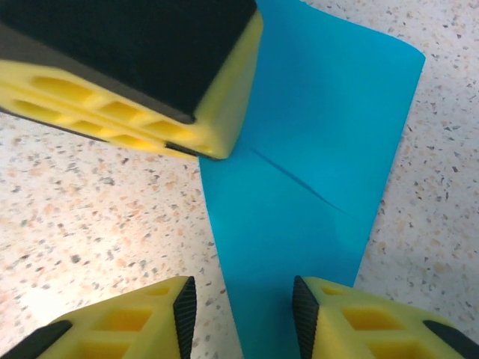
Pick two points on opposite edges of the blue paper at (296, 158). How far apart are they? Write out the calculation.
True span ≈ 16.0 cm
Edges: (239, 337), (342, 20)
Apparent span = √((342 − 239)² + (337 − 20)²) = 333 px
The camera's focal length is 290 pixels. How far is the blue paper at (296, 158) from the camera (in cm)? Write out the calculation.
Depth = focal length × true span ÷ apparent span = 290 × 16.0 ÷ 333 = 13.9 cm
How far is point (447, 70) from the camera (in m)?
0.145
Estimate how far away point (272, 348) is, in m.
0.114
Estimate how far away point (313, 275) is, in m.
0.121
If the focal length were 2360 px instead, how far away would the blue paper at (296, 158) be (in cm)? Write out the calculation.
Depth = focal length × true span ÷ apparent span = 2360 × 16.0 ÷ 333 = 113.4 cm
